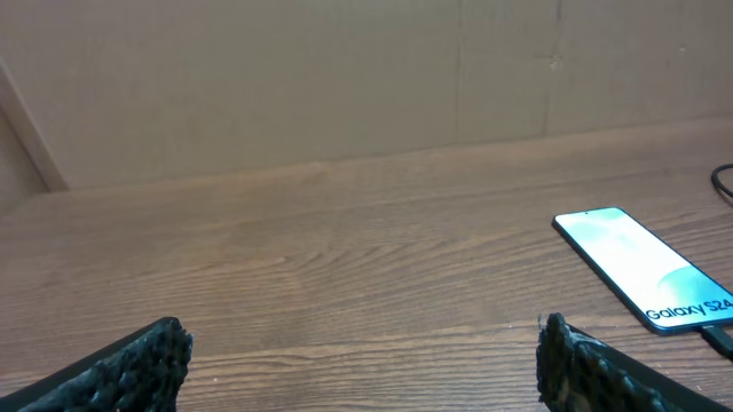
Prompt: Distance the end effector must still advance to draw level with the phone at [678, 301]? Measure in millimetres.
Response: 155 millimetres

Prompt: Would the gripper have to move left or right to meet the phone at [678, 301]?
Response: right

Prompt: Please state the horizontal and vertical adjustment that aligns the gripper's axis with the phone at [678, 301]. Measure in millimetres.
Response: right by 242 millimetres, down by 120 millimetres

